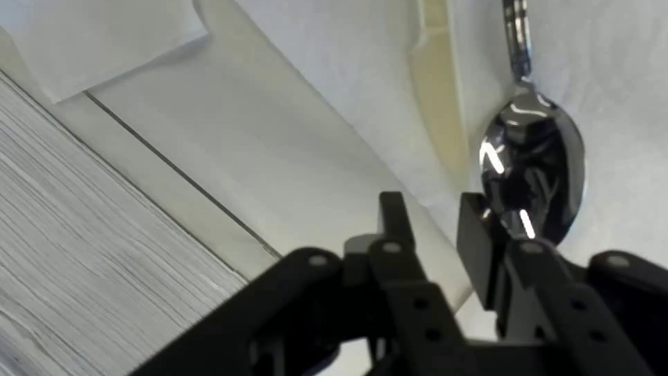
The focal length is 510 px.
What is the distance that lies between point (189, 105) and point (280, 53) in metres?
0.061

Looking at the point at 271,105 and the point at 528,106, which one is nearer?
the point at 528,106

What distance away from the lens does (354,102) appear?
0.673 feet

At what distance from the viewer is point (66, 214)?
250 millimetres

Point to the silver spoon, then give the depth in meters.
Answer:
[532, 167], 0.180 meters

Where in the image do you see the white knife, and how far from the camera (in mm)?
(436, 57), 181 mm

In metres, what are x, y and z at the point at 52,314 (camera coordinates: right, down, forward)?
(-0.120, 0.054, 0.218)

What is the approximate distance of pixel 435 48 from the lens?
18.0cm

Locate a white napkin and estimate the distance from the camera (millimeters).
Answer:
(664,62), 152 millimeters

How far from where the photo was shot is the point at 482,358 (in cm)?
9.1

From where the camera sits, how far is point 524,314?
0.351 feet

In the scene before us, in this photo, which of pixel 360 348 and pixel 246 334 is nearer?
pixel 246 334

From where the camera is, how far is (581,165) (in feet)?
0.582

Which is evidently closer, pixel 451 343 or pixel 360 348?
pixel 451 343

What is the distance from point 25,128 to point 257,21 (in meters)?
0.149

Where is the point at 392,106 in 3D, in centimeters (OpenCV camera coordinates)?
(2.3, -3.2, 19.9)

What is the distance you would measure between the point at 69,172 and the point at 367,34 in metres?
0.176

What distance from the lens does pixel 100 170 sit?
276mm

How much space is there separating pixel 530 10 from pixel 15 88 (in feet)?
0.875

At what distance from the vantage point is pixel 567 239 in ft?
0.641
